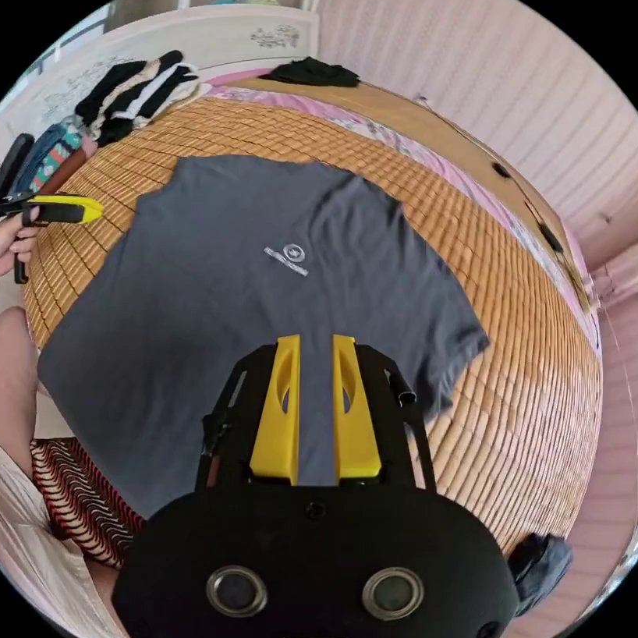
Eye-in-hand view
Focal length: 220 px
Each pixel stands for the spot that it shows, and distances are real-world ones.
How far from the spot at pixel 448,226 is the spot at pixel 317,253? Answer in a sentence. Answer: That's roughly 30.0 centimetres.
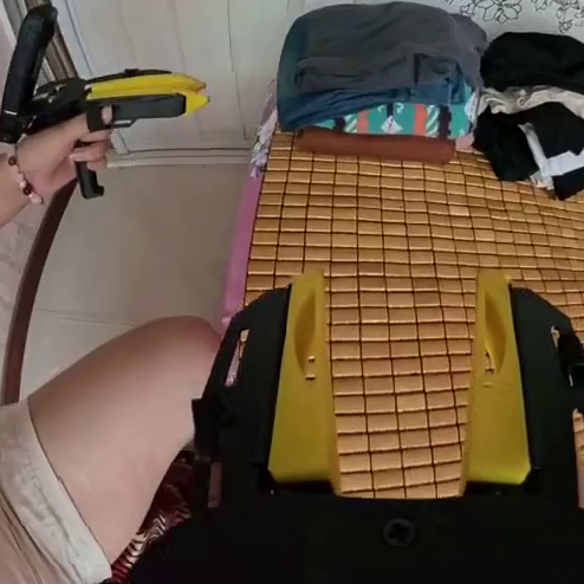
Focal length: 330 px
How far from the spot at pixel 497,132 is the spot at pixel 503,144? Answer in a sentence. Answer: That's roughly 2.5 centimetres.
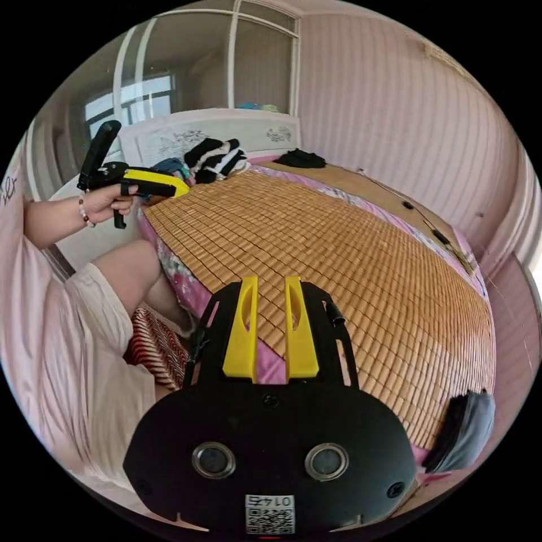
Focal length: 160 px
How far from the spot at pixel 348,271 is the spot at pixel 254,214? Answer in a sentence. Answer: That's roughly 43.0 centimetres.
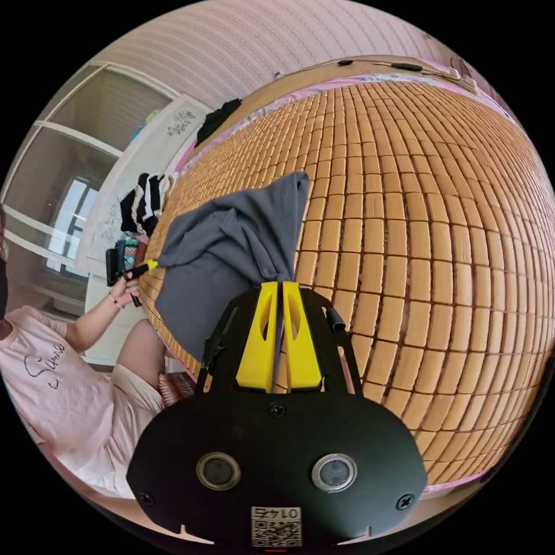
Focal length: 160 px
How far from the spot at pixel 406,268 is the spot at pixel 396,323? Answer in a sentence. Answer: That's roughly 5.5 centimetres.
